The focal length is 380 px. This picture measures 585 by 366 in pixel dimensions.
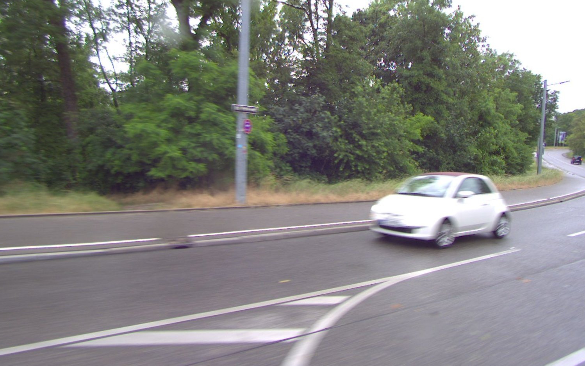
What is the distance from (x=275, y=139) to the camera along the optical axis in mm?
19453

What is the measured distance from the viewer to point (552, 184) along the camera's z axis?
27.8 metres

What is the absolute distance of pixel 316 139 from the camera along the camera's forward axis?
19513mm

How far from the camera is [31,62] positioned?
752 inches

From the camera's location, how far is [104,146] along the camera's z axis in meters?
16.4

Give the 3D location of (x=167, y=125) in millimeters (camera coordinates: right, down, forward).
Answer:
(-4271, -1891, 12927)

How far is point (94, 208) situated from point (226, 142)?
5096 mm

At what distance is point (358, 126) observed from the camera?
20.8 metres

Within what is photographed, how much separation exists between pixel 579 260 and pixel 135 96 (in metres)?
14.1

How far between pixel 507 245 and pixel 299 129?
1411cm

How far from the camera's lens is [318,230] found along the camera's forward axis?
908cm

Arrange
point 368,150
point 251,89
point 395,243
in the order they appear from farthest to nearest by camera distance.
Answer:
point 368,150, point 251,89, point 395,243

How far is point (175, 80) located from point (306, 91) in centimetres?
899

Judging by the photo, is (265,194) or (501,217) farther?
(265,194)

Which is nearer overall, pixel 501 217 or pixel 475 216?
pixel 475 216

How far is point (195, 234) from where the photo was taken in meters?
7.79

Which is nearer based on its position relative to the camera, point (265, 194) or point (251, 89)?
point (265, 194)

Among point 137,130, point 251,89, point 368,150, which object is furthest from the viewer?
point 368,150

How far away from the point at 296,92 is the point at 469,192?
1456 centimetres

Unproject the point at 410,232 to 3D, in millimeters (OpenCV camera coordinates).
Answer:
(2706, 1080, 9004)

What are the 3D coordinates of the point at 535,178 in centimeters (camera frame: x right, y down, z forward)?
(1827, -39, 2955)

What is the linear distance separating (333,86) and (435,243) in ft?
52.6

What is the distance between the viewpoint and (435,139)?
29761 mm
